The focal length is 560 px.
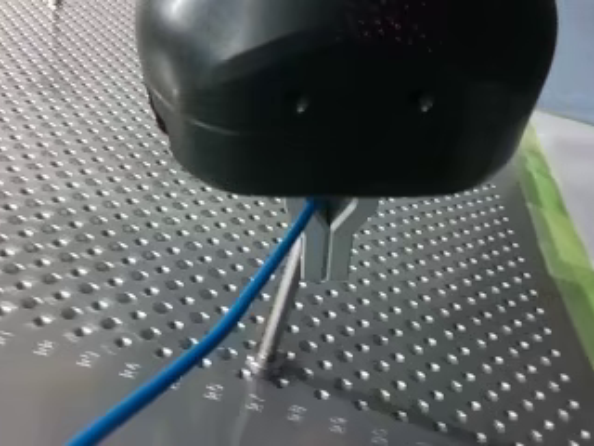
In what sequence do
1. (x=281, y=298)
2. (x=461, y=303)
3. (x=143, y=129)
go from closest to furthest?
(x=281, y=298) → (x=461, y=303) → (x=143, y=129)

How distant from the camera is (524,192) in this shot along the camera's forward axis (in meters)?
0.539

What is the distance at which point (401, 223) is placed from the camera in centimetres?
43.2

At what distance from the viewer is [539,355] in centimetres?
34.0

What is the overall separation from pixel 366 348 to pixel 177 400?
11.0cm

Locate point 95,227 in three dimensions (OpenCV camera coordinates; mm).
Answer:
(-122, 3, 339)

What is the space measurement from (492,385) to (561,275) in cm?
15.7

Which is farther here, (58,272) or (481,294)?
(481,294)

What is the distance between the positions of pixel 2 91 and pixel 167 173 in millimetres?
164

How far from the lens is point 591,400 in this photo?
0.318m

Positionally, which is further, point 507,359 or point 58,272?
point 507,359

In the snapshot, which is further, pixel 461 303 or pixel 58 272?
pixel 461 303

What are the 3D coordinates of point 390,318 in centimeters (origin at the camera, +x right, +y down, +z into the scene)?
(5.6, 5.7, 33.5)

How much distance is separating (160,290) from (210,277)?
1.25 inches

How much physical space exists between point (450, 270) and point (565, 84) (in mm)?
677

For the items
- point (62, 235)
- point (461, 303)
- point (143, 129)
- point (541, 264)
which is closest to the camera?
point (62, 235)

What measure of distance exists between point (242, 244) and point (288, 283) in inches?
4.59

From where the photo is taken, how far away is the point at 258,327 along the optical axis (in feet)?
0.986

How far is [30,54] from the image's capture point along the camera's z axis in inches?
20.85

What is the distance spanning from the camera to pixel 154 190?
0.389m

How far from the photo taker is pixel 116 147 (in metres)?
0.425

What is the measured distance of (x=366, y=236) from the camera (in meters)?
0.405

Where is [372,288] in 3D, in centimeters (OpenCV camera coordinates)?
(4.7, 4.1, 35.4)
